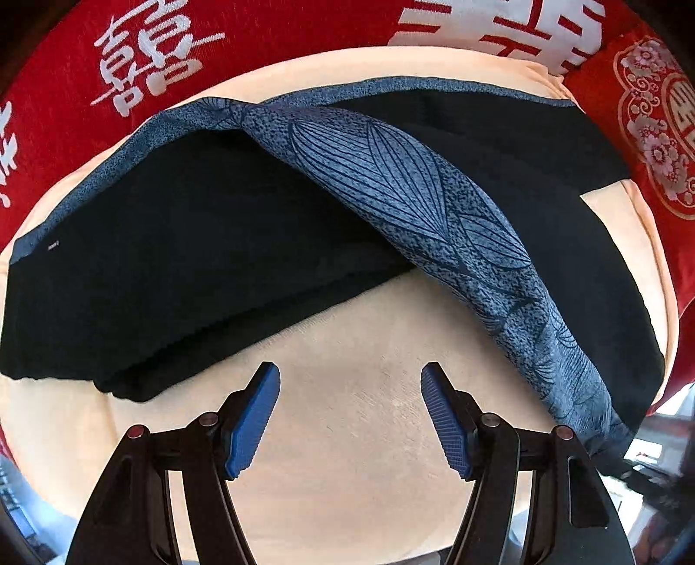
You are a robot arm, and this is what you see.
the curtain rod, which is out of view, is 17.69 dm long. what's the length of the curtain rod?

17.69 dm

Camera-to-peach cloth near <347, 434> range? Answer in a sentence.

The depth is 14.2 cm.

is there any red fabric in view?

yes, there's red fabric along the top and right side.

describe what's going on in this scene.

a black garment with a blue leaf-patterned band lies loosely folded on a peach surface. red fabric with white and floral designs sits behind it, and a black gripper with blue pads reaches in from the bottom.

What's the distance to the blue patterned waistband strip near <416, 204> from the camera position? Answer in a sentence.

The depth is 12.7 cm.

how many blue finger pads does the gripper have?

two

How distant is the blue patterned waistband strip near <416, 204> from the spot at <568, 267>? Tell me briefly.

Just about 14.2 cm.

